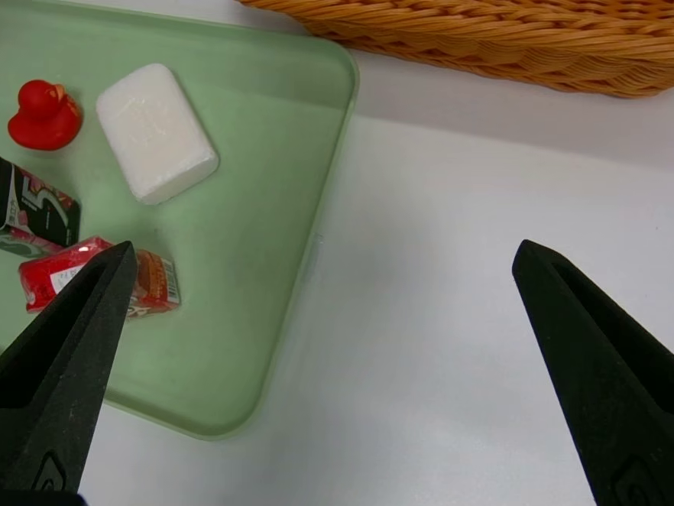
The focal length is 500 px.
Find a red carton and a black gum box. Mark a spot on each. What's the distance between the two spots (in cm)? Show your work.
Red carton: pixel (155, 280), depth ≈ 28.9 cm
Black gum box: pixel (6, 205), depth ≈ 27.8 cm
Gap across the image ≈ 9.2 cm
Depth gap = 28.9 - 27.8 = 1.1 cm
Total distance = √(gap across the image² + depth gap²) = √(9.2² + 1.1²) = 9.3 cm
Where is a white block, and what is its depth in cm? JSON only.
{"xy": [157, 131], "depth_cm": 32.2}
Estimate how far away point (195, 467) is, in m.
0.303
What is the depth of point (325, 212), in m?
0.320
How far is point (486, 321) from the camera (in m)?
0.287
